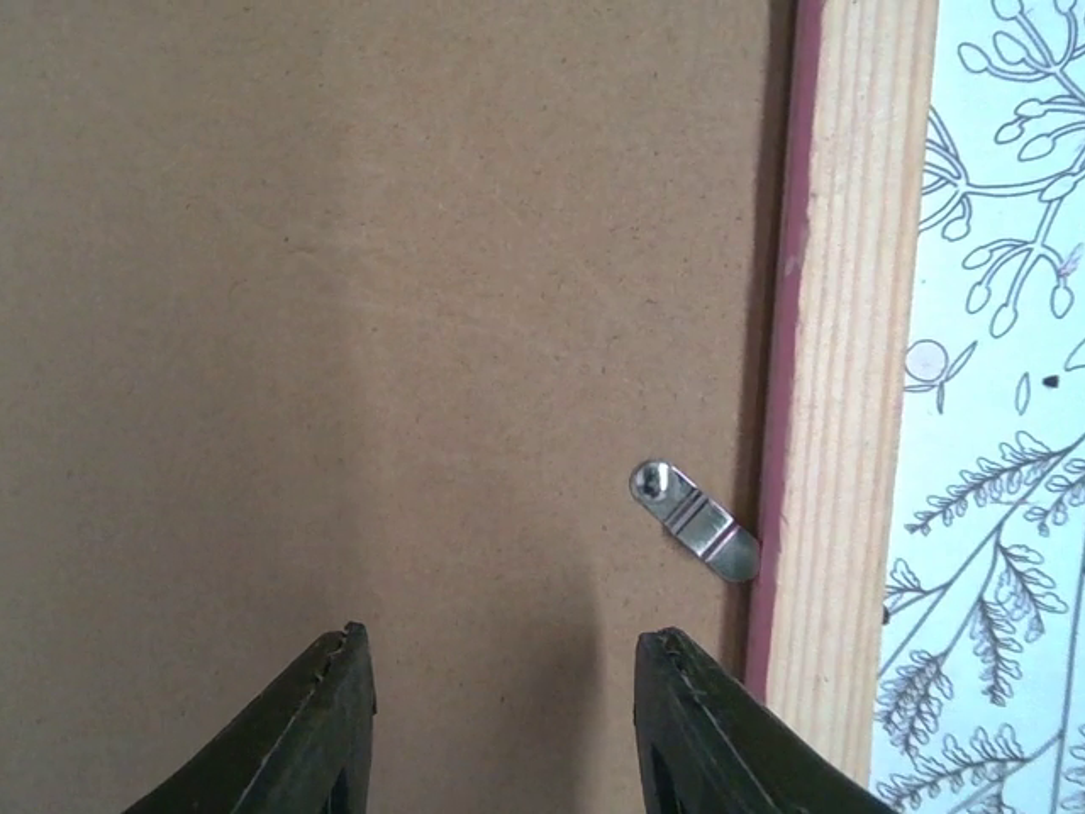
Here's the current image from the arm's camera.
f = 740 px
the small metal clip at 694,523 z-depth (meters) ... 0.112
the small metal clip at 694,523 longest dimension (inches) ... 0.9
